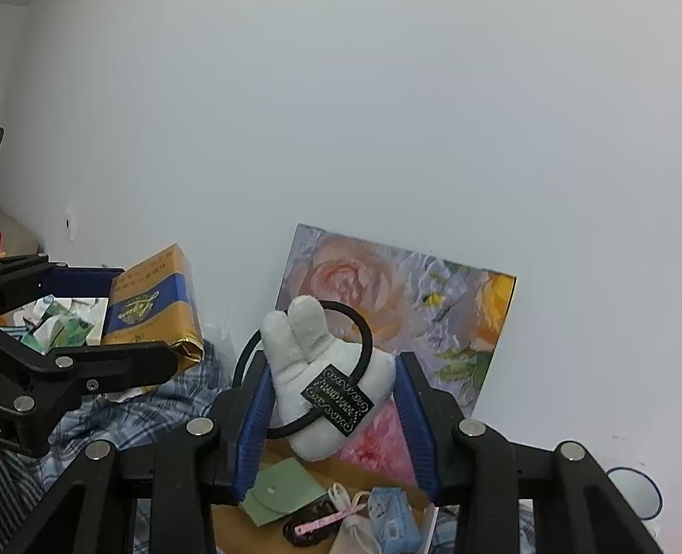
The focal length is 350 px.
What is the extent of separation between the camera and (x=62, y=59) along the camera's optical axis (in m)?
0.794

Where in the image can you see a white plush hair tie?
[326,385]

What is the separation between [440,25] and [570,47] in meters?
0.176

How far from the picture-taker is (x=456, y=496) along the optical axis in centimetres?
6.5

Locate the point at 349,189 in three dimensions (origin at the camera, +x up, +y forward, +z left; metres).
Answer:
(0.117, 0.461, -0.011)

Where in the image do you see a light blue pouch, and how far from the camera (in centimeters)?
(392,520), 30.4 centimeters

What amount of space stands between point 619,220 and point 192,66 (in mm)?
741

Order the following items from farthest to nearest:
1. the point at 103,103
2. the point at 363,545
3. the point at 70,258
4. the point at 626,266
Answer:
1. the point at 70,258
2. the point at 103,103
3. the point at 626,266
4. the point at 363,545

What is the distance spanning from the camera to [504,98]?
35.7 cm

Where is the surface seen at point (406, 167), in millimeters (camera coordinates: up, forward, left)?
(137, 424, -83)

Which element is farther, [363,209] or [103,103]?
[103,103]

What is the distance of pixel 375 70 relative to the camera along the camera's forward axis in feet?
1.367

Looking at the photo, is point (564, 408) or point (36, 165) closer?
point (564, 408)

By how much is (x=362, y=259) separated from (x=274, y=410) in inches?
13.76

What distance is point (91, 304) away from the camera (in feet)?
1.763

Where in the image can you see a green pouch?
(284, 490)

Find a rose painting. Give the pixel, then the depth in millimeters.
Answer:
(423, 300), 409 millimeters

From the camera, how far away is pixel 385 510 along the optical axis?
1.064 feet

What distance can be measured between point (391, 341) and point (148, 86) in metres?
0.717

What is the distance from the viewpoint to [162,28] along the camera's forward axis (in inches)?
22.40

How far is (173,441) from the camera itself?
70 millimetres
